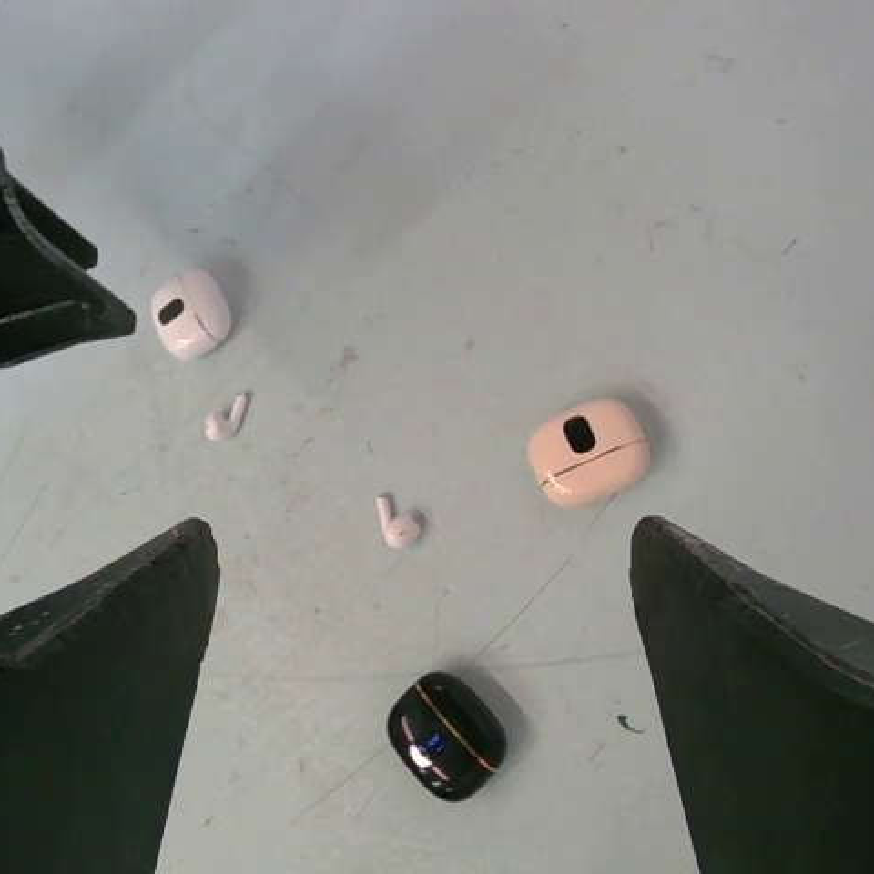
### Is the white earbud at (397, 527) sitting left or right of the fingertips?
left

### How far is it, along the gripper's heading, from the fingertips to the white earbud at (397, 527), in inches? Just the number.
5.3

